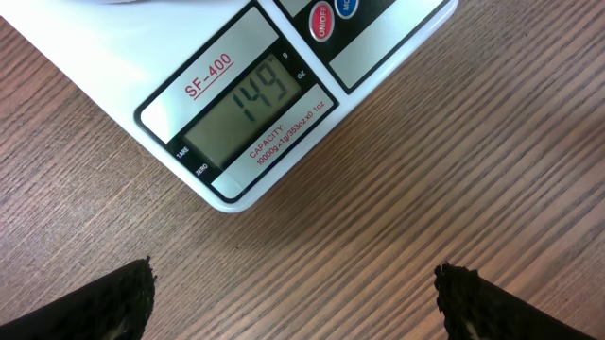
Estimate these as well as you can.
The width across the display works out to 0.019 metres.
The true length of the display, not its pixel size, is 0.050 metres.
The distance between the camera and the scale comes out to 0.125 metres.
